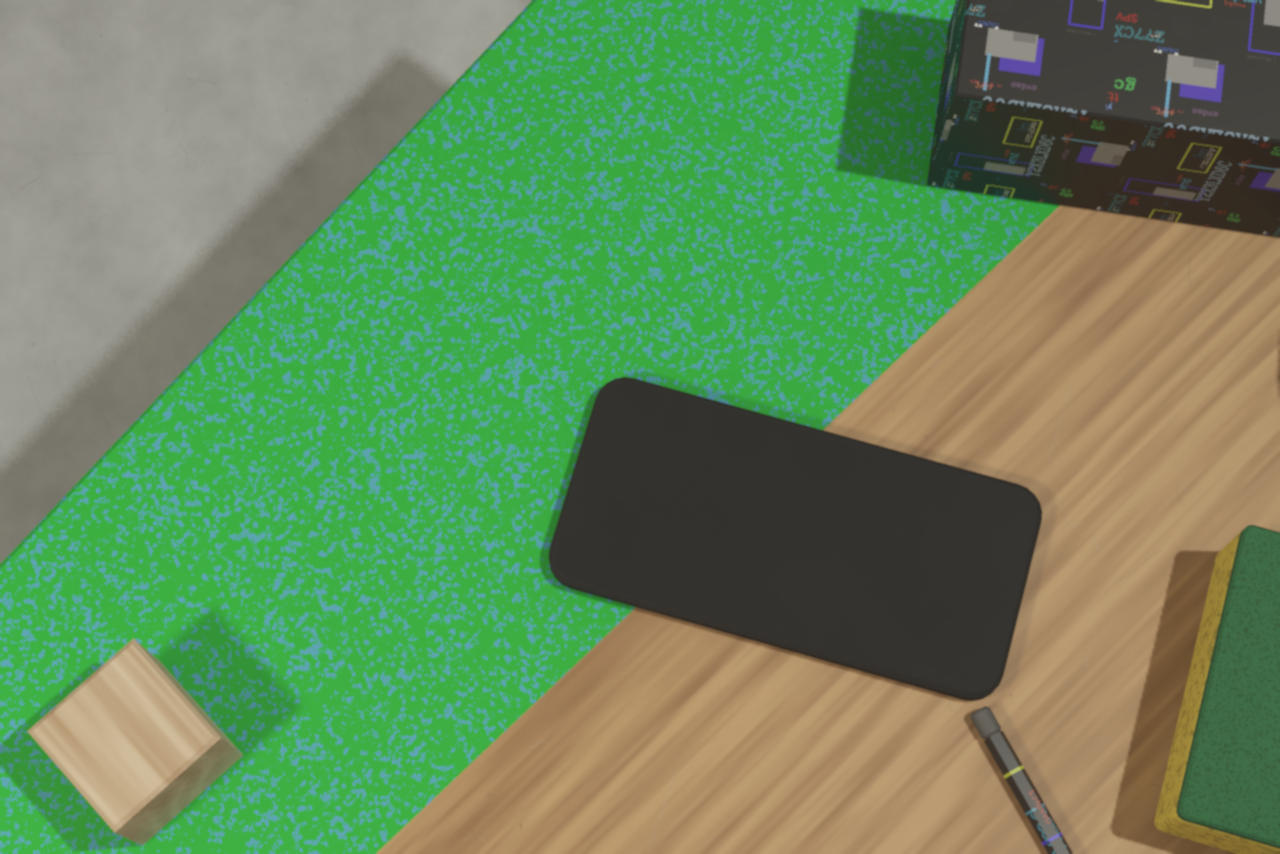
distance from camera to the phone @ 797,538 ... 74.8 cm
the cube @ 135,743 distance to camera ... 69.7 cm
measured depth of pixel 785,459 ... 75.6 cm
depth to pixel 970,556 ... 74.7 cm
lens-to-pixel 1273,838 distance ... 69.1 cm
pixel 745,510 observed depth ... 75.1 cm
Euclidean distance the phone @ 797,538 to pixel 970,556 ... 5.7 cm
